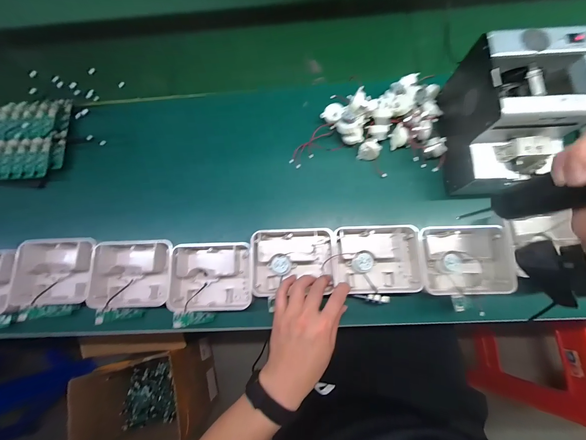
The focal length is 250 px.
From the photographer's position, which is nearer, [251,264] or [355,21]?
[251,264]

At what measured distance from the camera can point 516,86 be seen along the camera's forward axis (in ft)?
1.191

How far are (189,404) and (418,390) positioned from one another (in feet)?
2.399

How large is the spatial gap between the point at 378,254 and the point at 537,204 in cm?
22.3

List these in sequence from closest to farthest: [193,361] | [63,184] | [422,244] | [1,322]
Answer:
1. [422,244]
2. [1,322]
3. [63,184]
4. [193,361]

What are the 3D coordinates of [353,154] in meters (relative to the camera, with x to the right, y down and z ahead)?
(0.112, -0.120, 0.469)

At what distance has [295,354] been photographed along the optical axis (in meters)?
0.306

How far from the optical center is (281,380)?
0.299 metres

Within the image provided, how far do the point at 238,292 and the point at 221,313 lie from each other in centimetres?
4.8

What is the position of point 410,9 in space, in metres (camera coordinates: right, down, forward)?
(0.241, -0.430, 0.520)

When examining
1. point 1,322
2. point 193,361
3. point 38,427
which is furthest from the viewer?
point 38,427

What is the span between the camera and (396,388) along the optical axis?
432 millimetres

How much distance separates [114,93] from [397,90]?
52.3 centimetres

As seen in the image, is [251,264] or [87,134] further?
[87,134]

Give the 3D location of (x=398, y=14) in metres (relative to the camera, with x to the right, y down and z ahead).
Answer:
(0.216, -0.419, 0.520)

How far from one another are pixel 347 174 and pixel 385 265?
180mm

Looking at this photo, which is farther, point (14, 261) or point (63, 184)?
point (63, 184)

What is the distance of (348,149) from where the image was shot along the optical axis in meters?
0.469

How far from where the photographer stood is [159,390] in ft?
3.110

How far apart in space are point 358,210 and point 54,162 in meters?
0.569

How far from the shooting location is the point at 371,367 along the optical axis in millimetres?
454

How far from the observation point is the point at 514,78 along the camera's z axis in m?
0.363

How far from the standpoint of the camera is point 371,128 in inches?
17.27
